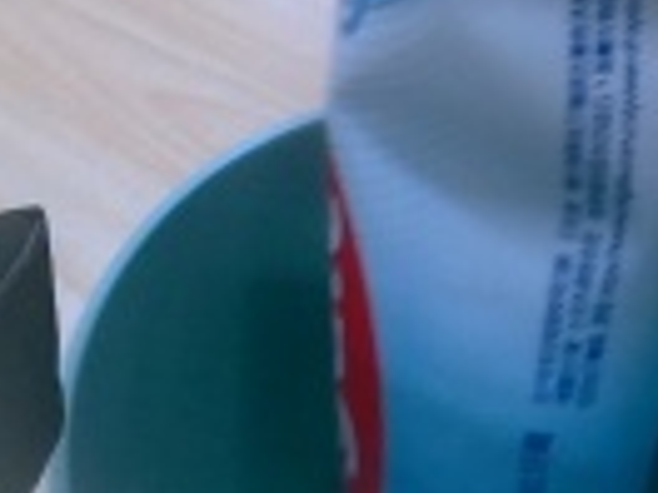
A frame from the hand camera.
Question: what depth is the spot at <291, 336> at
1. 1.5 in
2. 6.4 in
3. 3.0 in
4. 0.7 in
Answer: 2.

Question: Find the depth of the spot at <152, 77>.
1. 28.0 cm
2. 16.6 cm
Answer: 1.

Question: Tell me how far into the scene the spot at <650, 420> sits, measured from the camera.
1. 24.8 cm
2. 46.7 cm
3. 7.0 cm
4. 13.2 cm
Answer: 4.

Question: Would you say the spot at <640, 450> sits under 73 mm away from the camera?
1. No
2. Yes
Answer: 1.

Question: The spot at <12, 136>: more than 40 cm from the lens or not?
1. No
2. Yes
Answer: 1.

